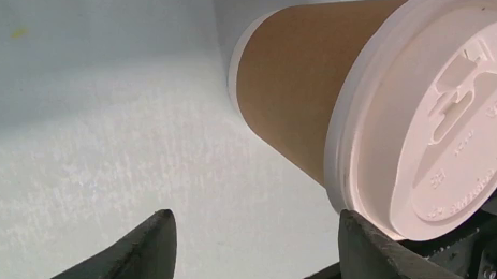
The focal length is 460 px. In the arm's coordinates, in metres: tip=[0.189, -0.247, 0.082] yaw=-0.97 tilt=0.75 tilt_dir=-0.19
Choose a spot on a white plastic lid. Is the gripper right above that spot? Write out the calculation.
White plastic lid: at (437, 99)
Spot straight below the gripper: (162, 152)
Error right in the picture ≈ 0.043 m
Error up in the picture ≈ 0.040 m
Picture right, in the arm's axes = (cos(yaw), sin(yaw)) = (cos(-0.97), sin(-0.97)) = (0.565, -0.825)
Picture up, in the arm's axes = (-sin(yaw), cos(yaw)) = (0.825, 0.565)
Move = error right × picture right + error up × picture up = 0.043 × (0.565, -0.825) + 0.040 × (0.825, 0.565) = (0.057, -0.013) m
New position = tip + move = (0.189, -0.247) + (0.057, -0.013) = (0.246, -0.260) m
Distance to move = √(0.057² + (-0.013)²) = 0.058 m
Lined up (within 0.02 m)? 0.058 ≥ 0.02, so no
